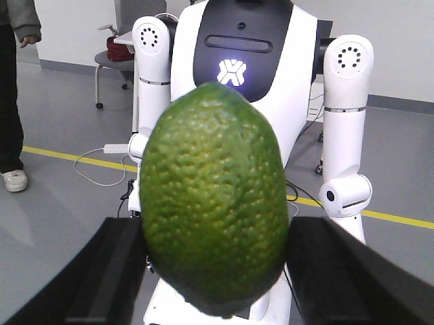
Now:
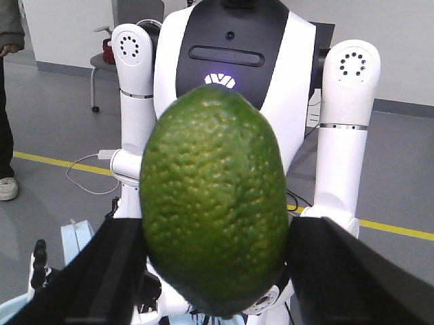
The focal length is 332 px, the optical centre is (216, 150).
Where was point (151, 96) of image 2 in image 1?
[168, 83]
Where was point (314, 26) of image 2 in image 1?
[315, 18]
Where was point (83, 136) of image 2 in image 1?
[88, 131]
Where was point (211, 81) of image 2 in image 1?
[225, 66]
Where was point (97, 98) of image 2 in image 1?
[101, 95]
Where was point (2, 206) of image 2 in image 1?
[13, 197]
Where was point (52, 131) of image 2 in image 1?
[58, 126]
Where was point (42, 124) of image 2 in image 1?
[48, 120]
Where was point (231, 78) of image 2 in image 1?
[243, 63]
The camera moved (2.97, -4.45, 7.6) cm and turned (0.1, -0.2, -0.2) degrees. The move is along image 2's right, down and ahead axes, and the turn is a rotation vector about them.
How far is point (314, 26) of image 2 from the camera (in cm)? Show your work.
Match in image 1: (315, 18)
Lens distortion: small
Without the rotation = (315, 18) rotated by (-0.1, 0.2, 0.2) degrees = (317, 19)
Shift in y = 19 − 26 = -7 px, too small to triangulate
Depth ≈ 59.6 cm
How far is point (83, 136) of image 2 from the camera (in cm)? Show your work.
Match in image 1: (88, 131)
Lens distortion: small
Without the rotation = (88, 131) rotated by (-0.1, 0.2, 0.2) degrees = (89, 131)
Shift in x = 89 − 83 = 6 px, too small to triangulate
Depth ≈ 267.4 cm
